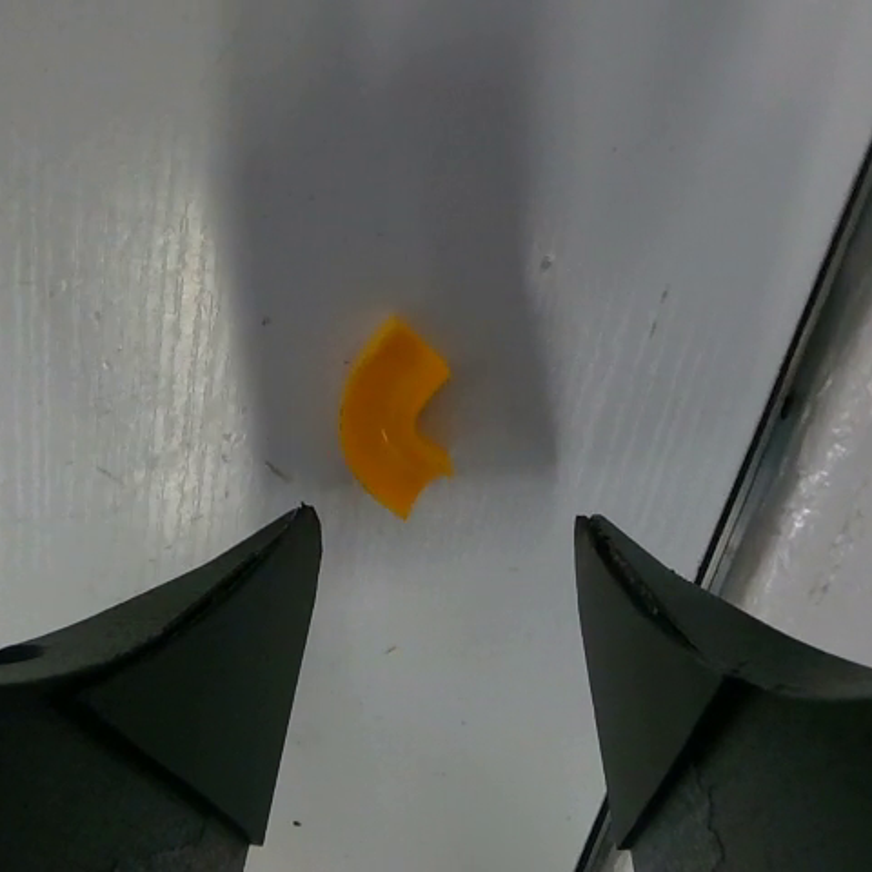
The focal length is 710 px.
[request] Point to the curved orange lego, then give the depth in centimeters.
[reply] (x=393, y=415), 15.2 centimetres
